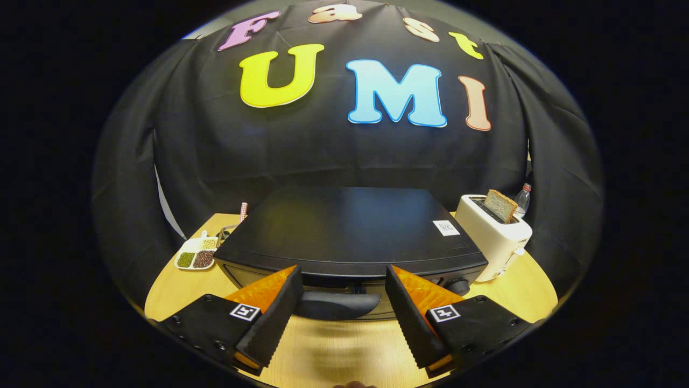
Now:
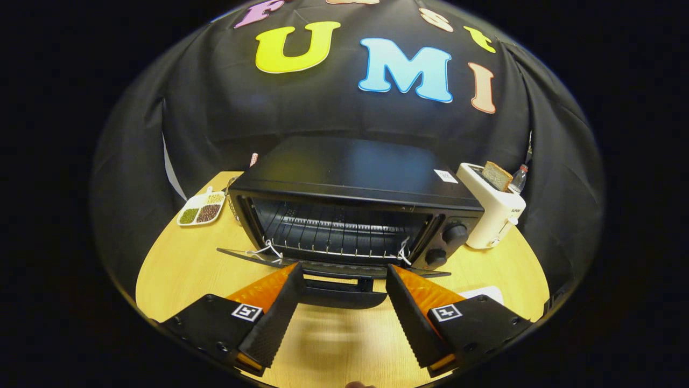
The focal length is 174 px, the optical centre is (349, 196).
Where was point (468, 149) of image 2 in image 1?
[467, 173]
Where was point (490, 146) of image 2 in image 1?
[488, 166]
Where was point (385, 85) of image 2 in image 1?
[375, 115]
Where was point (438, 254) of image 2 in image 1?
hidden
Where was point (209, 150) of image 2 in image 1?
[201, 190]
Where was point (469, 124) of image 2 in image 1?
[465, 147]
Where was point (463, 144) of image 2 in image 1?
[462, 169]
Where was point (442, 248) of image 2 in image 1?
hidden
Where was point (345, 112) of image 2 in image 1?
[336, 149]
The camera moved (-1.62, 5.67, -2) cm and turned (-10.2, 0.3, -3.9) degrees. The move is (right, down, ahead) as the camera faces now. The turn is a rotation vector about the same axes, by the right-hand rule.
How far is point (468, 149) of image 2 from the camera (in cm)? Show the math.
In image 1: (467, 173)
Lens distortion: too large to triangulate
Estimated depth ~ 61.2 cm
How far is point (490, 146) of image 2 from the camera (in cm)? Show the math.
In image 1: (488, 166)
Lens distortion: too large to triangulate
Estimated depth ~ 59.7 cm
